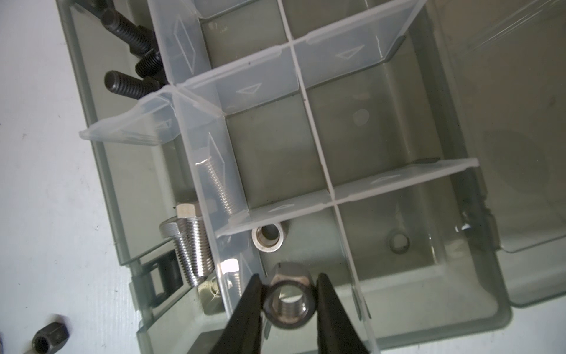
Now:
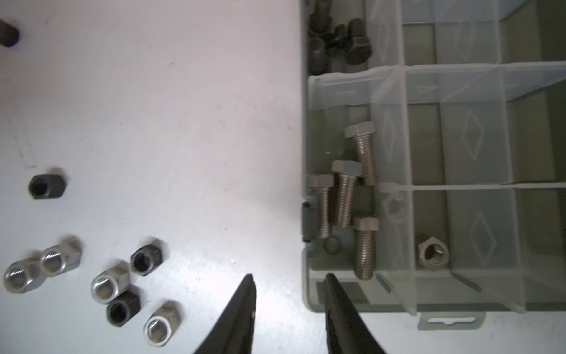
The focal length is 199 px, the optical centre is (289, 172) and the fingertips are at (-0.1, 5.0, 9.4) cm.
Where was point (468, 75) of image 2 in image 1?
[265, 65]
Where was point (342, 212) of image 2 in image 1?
[199, 259]
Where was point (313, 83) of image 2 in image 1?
[90, 136]
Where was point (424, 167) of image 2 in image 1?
[300, 173]
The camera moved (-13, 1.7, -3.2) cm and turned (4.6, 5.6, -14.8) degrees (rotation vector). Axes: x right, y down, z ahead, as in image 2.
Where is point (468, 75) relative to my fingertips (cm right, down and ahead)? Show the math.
Match in image 1: (265, 65)
Lens distortion: small
Without the rotation = (265, 65) rotated by (-4.6, -5.6, 14.8) degrees = (272, 79)
Parallax in x = 272 − 468 = -196 px
Pixels from centre = 272 − 289 = -17 px
Depth = (focal length × move right − pixels from centre × move ahead) / parallax = (199 × (-13) − (-17) × (-3.2)) / (-196) = (-2587 − 54.4) / (-196) = -2641.4 / (-196) = 13.5 cm
Right of the camera ≈ 12.2 cm
Down from the camera ≈ -6.2 cm
Offset = (right, down, depth) − fingertips = (12.2, -6.2, 13.5) − (-0.1, 5.0, 9.4) = (12.3, -11.2, 4.1) cm
Between the fingers? no
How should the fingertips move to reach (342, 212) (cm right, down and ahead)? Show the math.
Match in image 1: (199, 259)
Lens distortion: small
Without the rotation = (199, 259) rotated by (-4.6, -5.6, 14.8) degrees = (147, 253)
Parallax in x = 147 − 342 = -195 px
Pixels from centre = 147 − 289 = -142 px
Depth = (focal length × move right − pixels from centre × move ahead) / parallax = (199 × (-13) − (-142) × (-3.2)) / (-195) = (-2587 − 454.4) / (-195) = -3041.4 / (-195) = 15.6 cm
Right of the camera = (x − centre x) × depth / focal length = (342 − 289) × 15.6 / 199 = 4.2 cm
Down from the camera = (y − centre y) × depth / focal length = (212 − 172) × 15.6 / 199 = 3.1 cm
Offset = (right, down, depth) − fingertips = (4.2, 3.1, 15.6) − (-0.1, 5.0, 9.4) = (4.3, -1.9, 6.2) cm
Between the fingers? no
